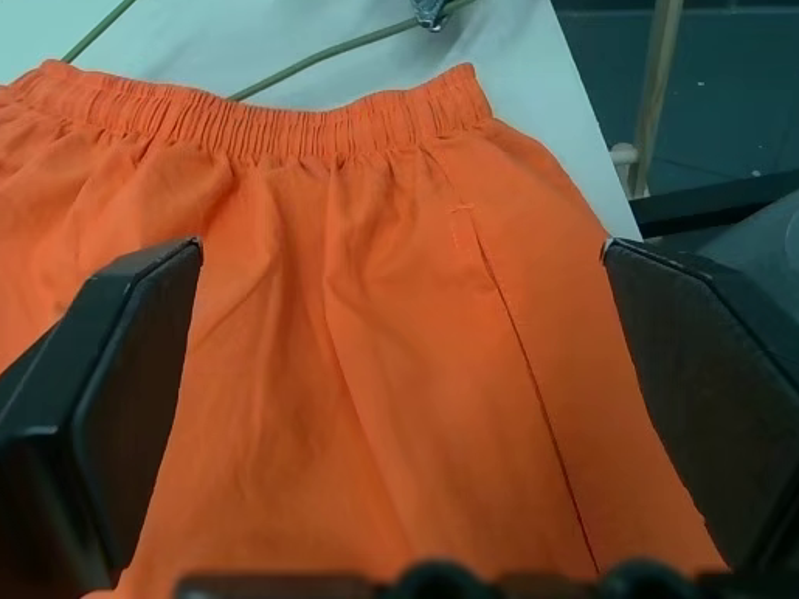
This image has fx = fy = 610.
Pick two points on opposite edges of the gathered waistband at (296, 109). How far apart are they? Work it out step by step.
True size ≈ 20.5 cm
Edges: (33, 108), (490, 111)
Apparent size = √((490 - 33)² + (111 - 108)²) = 457 px
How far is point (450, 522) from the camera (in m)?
0.160
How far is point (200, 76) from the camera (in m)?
0.338
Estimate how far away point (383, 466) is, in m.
0.172
